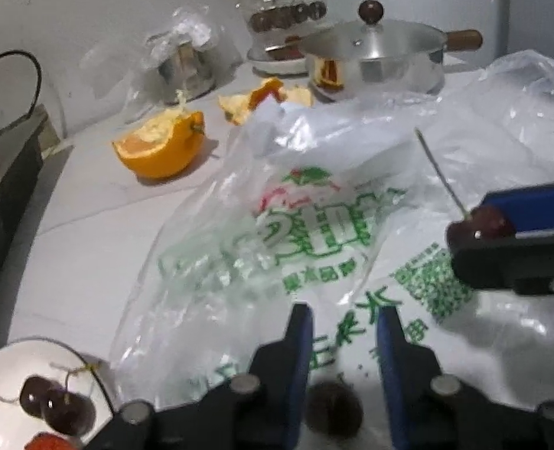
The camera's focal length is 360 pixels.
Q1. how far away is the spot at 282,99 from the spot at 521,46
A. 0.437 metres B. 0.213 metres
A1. A

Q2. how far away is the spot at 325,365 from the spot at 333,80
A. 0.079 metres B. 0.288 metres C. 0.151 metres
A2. B

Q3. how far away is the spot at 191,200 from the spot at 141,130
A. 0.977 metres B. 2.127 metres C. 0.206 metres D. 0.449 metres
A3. C

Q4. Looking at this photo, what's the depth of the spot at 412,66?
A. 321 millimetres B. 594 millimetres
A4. A

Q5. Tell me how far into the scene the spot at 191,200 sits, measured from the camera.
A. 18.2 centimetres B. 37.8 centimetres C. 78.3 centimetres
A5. A

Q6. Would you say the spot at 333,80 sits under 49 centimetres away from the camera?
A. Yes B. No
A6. A

